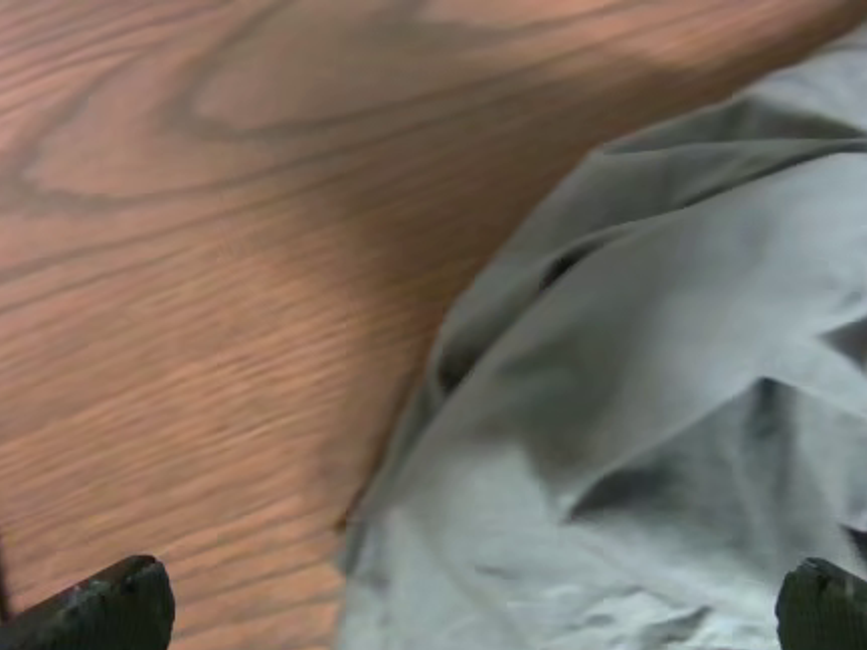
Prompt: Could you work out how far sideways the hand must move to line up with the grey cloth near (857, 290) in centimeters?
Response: Right 10.1 cm.

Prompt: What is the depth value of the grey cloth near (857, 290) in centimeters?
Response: Around 17.2 cm.

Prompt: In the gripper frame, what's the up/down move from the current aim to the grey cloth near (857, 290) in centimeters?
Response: Up 1.3 cm.

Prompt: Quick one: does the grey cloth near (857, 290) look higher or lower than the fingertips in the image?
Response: Higher.

